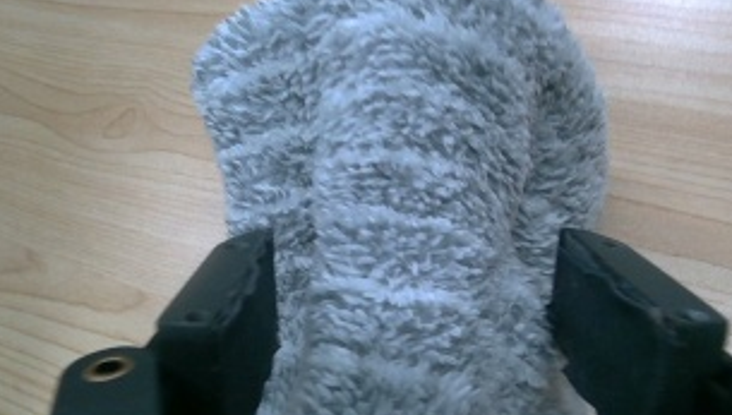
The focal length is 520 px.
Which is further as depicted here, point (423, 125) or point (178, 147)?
point (178, 147)

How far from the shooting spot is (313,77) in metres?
0.088

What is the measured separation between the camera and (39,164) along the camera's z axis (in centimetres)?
20.2

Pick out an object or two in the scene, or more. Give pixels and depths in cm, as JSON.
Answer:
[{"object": "cloth", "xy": [406, 169], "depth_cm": 7.9}]

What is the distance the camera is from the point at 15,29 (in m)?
0.242

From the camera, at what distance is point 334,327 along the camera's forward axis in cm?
7.7

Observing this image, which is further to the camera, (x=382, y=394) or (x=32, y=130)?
(x=32, y=130)

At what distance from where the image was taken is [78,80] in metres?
0.217

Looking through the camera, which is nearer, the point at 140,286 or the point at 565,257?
the point at 565,257

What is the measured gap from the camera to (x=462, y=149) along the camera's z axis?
0.262ft

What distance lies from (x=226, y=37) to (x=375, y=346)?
57 mm

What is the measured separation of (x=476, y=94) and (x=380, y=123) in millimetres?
15

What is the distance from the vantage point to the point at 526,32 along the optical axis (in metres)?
0.083

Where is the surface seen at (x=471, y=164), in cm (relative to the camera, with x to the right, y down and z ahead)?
(1.6, -0.7, 8.0)

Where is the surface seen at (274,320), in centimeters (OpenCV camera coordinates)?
(-1.6, 2.0, 9.2)

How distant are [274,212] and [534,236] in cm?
4.9

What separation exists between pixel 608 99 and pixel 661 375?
111 millimetres

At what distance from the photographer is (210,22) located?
0.214m
